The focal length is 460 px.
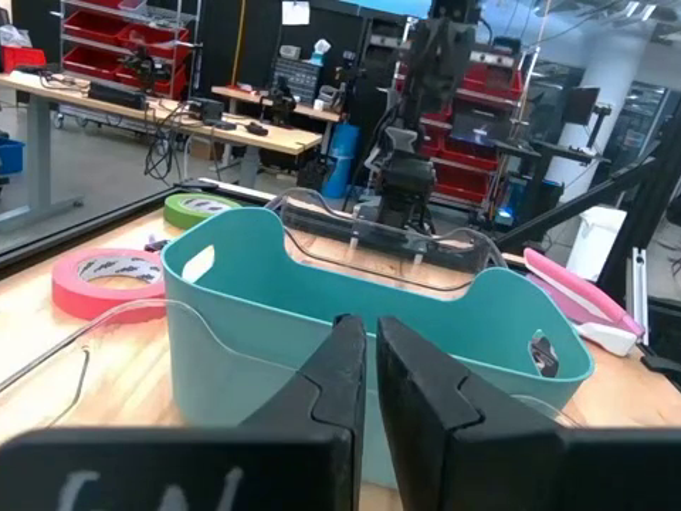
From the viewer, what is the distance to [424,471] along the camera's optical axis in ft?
0.231

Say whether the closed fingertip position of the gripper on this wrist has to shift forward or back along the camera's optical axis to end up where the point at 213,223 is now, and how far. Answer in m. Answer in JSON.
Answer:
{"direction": "forward", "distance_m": 0.259}

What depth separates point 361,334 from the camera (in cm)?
9.3

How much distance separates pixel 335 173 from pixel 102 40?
2705mm

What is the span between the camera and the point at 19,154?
294.6cm

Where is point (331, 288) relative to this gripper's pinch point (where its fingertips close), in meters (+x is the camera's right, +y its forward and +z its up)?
(-0.016, 0.295, -0.009)

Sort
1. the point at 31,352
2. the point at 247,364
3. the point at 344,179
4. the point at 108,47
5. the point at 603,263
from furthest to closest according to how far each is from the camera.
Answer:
the point at 108,47 → the point at 344,179 → the point at 603,263 → the point at 31,352 → the point at 247,364

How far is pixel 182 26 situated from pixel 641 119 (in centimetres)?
429.5

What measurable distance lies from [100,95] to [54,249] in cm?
190.6

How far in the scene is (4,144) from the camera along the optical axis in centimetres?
283.8

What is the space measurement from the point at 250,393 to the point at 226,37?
16.199 feet

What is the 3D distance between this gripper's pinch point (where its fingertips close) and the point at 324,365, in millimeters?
34

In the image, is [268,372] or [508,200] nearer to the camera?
[268,372]

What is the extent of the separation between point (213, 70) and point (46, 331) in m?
4.758

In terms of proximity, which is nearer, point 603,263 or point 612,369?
point 612,369

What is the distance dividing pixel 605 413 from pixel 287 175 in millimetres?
2977

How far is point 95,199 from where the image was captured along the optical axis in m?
3.006

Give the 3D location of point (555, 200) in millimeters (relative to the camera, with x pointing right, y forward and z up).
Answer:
(1671, 3595, 424)

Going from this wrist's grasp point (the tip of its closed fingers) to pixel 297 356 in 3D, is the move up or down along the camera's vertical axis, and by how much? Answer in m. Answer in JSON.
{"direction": "down", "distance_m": 0.032}

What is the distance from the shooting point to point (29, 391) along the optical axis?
1.047 feet

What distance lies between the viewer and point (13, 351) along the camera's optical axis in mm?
350

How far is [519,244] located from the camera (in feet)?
2.415

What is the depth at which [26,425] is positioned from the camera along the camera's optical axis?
293 mm

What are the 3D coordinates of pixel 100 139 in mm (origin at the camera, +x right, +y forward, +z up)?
(-2335, 4400, 1122)

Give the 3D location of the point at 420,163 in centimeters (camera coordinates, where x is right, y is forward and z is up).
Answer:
(12.4, 71.8, 14.2)

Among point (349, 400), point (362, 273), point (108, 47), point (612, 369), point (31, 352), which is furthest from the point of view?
point (108, 47)
